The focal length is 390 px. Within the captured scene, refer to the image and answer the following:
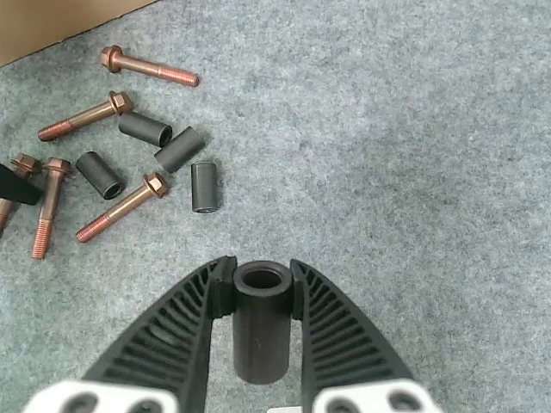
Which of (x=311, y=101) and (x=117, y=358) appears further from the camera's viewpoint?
(x=311, y=101)

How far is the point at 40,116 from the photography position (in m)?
0.307

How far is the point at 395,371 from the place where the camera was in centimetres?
8.3

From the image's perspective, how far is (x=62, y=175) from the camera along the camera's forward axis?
287 millimetres

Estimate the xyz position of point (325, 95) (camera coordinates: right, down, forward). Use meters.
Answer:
(0.032, -0.085, 0.295)

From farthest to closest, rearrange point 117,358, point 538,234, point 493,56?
point 493,56 > point 538,234 > point 117,358

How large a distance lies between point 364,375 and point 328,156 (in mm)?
217

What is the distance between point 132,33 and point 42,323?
23.3 cm

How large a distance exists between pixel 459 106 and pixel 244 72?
16.3 cm

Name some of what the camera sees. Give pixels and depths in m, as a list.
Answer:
- black sleeve (260, 330): 0.124 m

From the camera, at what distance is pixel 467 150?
281 mm

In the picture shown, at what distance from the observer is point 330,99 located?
0.294 metres

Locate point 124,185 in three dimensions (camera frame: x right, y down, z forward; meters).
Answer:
(-0.120, -0.016, 0.293)

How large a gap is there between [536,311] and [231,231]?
0.702ft

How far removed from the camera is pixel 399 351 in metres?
0.262

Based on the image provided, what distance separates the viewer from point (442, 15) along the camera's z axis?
0.983ft

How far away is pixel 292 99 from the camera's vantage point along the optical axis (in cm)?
29.6
